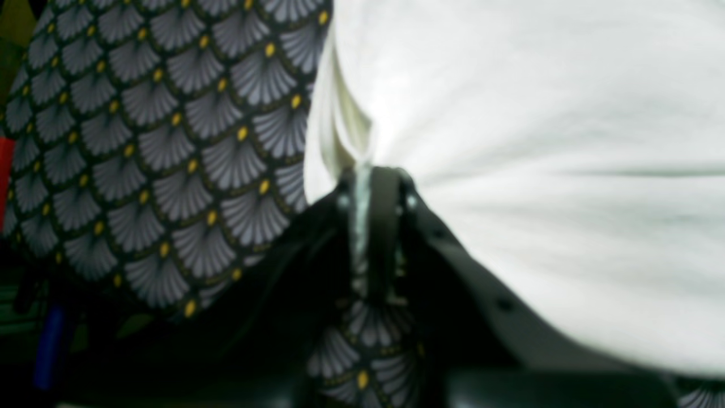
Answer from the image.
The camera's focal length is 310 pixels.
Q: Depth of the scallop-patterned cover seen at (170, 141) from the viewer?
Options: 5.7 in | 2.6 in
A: 5.7 in
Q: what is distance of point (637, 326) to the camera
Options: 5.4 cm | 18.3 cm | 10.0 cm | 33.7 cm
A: 10.0 cm
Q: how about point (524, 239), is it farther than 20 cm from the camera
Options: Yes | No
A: No
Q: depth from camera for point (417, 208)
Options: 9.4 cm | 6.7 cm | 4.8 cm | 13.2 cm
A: 9.4 cm
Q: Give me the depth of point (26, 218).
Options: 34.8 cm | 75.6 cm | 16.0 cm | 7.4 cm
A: 16.0 cm
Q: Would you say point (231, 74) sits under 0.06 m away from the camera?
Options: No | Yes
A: No
